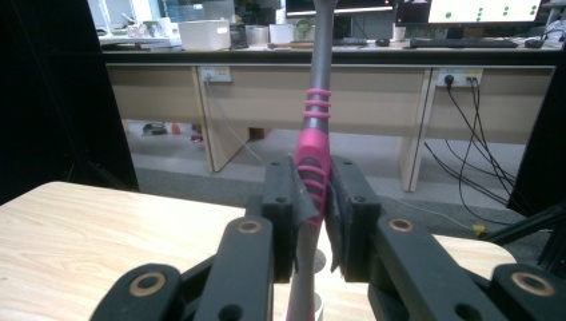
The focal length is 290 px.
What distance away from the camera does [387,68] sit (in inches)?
53.66

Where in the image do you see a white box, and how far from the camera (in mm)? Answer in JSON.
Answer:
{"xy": [204, 35], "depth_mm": 1454}

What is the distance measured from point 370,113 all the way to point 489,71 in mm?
519

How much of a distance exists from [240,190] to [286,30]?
0.971 m

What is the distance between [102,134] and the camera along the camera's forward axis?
1.345 metres

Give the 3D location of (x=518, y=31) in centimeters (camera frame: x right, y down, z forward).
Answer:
(113.4, -62.0, 138.4)

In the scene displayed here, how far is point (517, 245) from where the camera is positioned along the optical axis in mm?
1198

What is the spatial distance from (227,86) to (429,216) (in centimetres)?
125.2

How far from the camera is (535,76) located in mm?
1173

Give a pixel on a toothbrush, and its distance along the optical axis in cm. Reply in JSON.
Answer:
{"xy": [315, 143], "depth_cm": 9.9}

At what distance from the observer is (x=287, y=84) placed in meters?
1.533

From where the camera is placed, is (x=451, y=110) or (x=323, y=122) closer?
(x=323, y=122)

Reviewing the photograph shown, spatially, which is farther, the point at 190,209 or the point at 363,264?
the point at 190,209

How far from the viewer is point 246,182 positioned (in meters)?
1.765

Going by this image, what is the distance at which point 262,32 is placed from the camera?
1.687 meters

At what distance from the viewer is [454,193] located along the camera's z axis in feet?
5.153

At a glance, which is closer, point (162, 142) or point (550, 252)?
point (550, 252)

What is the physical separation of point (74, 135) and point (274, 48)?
1.011 metres

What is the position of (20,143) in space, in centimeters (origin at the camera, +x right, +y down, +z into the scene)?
(-105.3, -6.8, 115.8)
